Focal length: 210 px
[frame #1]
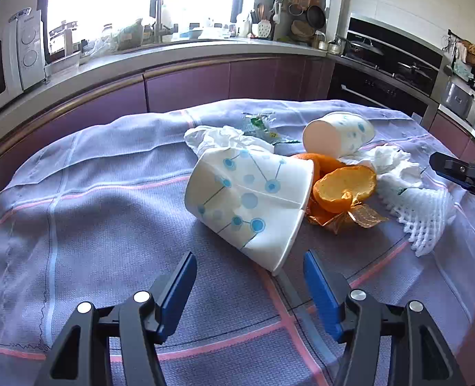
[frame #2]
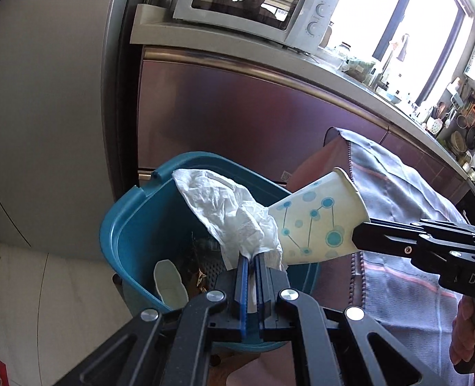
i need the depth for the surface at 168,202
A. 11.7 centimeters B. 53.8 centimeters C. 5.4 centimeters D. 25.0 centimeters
D
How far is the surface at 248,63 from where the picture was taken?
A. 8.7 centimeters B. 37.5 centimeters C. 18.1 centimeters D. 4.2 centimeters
B
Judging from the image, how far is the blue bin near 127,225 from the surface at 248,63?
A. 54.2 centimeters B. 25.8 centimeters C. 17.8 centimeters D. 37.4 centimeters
D
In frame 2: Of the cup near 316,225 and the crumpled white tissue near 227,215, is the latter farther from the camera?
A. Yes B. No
B
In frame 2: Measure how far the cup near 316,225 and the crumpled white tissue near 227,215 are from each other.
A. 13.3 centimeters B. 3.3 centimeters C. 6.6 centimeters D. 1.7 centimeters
C
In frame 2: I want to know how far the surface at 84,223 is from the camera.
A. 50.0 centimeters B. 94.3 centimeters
A
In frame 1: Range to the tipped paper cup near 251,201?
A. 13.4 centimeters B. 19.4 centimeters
A
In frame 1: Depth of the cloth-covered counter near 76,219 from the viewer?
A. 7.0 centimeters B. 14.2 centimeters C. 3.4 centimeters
B
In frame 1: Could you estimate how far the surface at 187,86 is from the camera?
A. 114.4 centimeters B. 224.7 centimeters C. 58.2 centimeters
C
